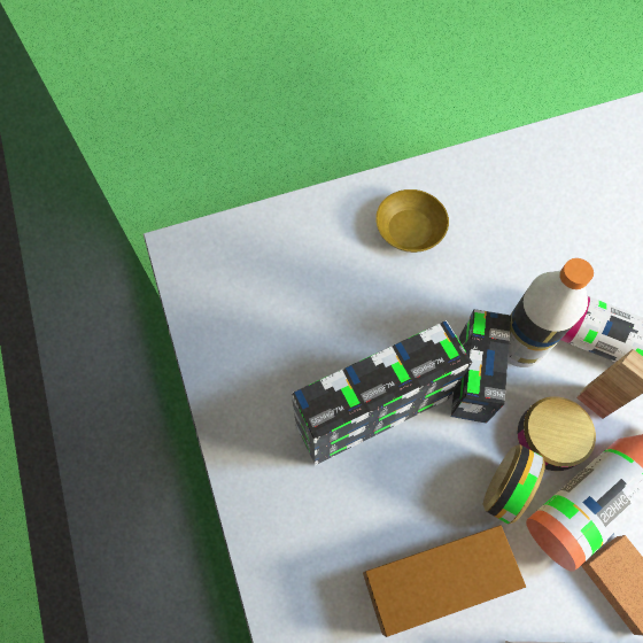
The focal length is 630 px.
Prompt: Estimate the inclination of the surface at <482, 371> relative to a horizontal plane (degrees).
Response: 0 deg

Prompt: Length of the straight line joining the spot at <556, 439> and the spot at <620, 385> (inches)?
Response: 3.8 inches

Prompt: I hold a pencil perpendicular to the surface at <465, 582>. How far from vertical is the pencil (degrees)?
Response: 0 deg

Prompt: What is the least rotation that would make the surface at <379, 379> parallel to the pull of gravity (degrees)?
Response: 90 deg

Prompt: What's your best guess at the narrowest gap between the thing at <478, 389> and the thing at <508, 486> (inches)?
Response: 1.6 inches

